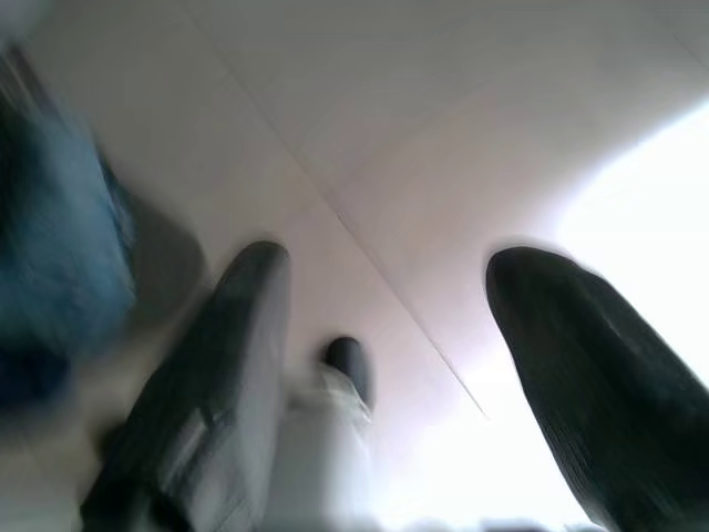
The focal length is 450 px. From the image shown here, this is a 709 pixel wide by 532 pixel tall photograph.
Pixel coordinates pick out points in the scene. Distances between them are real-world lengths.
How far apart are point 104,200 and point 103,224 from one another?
0.069 feet

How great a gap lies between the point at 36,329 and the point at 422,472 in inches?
19.80

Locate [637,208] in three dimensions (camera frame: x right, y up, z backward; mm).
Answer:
(413, 77, -645)

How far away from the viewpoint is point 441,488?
617 millimetres

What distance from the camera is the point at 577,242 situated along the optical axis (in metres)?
0.641

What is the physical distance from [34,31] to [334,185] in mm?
702

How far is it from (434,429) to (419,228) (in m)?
0.288

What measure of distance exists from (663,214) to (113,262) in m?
0.708

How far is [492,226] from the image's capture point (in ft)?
2.130

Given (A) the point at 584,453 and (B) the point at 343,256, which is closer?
(A) the point at 584,453

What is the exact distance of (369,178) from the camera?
674 mm

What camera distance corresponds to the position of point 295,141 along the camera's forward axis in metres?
0.701

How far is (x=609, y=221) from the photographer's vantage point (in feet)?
2.114

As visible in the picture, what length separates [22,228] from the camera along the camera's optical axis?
1.110ft

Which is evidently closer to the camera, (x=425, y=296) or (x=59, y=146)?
(x=59, y=146)

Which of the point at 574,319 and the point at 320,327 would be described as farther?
the point at 320,327

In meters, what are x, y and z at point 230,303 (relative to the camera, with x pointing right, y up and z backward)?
(-0.020, -0.007, -0.072)

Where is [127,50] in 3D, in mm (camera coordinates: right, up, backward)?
(-438, 406, -849)

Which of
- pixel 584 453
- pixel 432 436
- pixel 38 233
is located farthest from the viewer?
pixel 432 436

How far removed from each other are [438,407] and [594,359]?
1.984 feet

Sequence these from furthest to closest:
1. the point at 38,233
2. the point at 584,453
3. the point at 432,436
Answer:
the point at 432,436 → the point at 38,233 → the point at 584,453

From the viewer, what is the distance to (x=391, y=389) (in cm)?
63.7

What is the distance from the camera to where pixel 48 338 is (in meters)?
0.358
